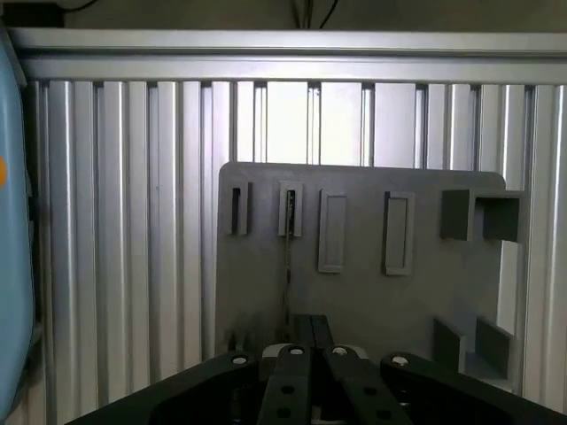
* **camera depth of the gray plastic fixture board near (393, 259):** 24.5 cm.
